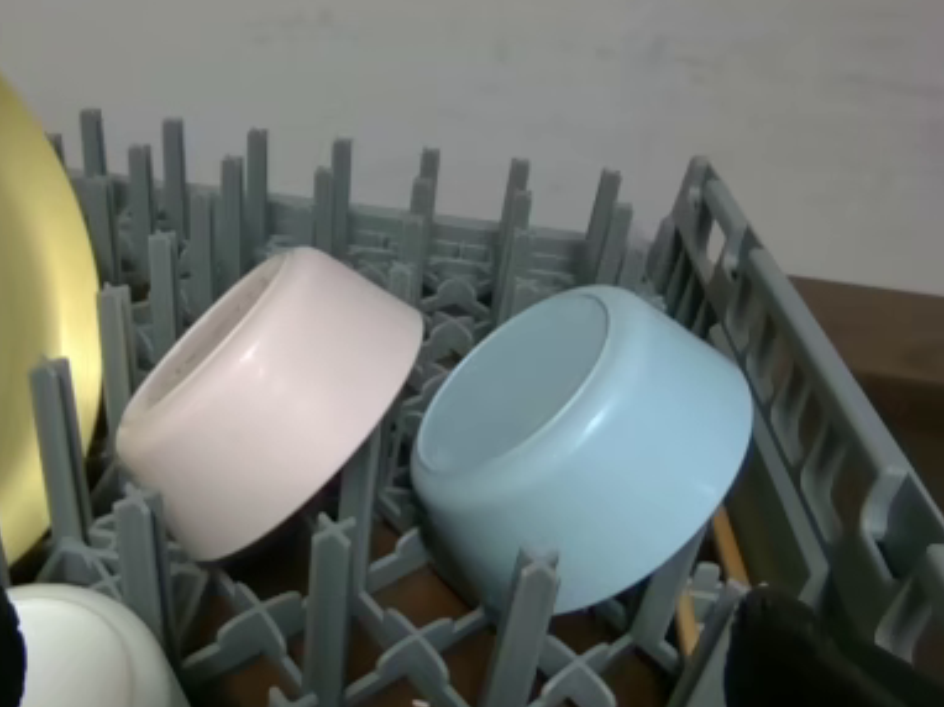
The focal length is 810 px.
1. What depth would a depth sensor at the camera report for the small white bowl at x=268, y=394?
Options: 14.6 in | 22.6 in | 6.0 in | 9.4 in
9.4 in
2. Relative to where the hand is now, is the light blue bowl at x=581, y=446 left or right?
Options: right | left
right
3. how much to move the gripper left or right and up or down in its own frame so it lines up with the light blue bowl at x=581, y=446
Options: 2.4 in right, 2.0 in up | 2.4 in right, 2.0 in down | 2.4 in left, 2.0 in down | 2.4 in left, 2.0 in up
2.4 in right, 2.0 in down
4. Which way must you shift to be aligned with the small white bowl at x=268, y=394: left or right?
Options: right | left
left
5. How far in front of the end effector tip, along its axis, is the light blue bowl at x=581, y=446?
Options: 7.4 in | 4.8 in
4.8 in
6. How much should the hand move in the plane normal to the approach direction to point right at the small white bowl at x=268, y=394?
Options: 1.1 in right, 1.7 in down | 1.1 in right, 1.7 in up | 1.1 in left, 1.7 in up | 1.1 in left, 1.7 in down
1.1 in left, 1.7 in down
